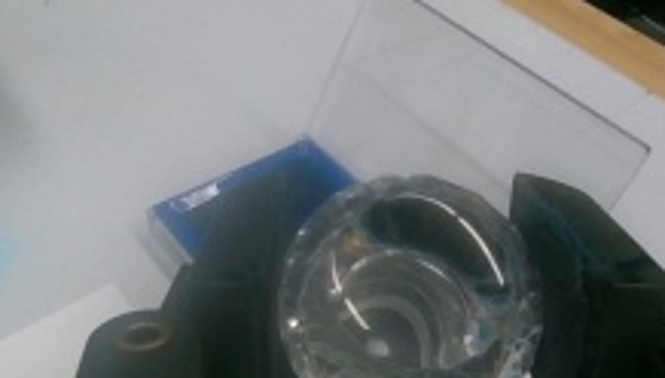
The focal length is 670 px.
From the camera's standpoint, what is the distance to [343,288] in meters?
0.089

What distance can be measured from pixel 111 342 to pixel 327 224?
0.108 ft

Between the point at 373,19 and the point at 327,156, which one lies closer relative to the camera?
the point at 373,19

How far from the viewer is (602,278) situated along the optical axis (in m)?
0.075

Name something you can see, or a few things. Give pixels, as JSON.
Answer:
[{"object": "clear faceted stamp", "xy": [404, 303]}]

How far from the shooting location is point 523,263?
8.9cm

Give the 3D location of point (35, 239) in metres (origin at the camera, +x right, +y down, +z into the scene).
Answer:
(-0.126, 0.021, 0.283)

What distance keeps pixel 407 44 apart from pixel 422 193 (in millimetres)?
200

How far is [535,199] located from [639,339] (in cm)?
2.6

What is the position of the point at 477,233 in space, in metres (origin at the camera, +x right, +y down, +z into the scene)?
(0.020, 0.006, 0.090)

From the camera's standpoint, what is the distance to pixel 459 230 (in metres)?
0.090

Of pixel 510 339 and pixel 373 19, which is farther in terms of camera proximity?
pixel 373 19

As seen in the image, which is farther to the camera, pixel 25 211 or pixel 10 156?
pixel 10 156

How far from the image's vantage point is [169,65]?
381mm

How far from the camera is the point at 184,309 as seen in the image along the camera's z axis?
7.6cm

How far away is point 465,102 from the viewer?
26.9 cm

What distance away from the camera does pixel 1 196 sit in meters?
0.297

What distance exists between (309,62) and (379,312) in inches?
12.81
